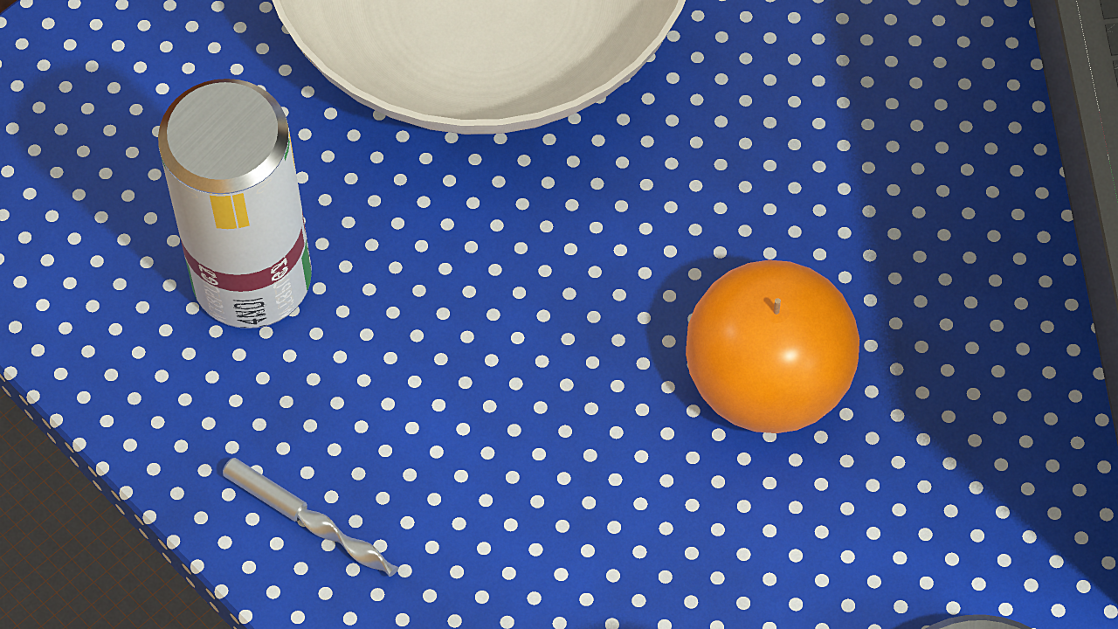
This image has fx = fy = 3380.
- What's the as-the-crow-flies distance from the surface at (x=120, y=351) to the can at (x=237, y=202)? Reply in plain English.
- It's about 0.4 feet.
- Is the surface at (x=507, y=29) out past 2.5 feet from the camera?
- Yes.
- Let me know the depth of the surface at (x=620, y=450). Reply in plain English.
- The surface at (x=620, y=450) sits about 4.8 feet away.
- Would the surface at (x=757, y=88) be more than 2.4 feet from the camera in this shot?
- Yes.
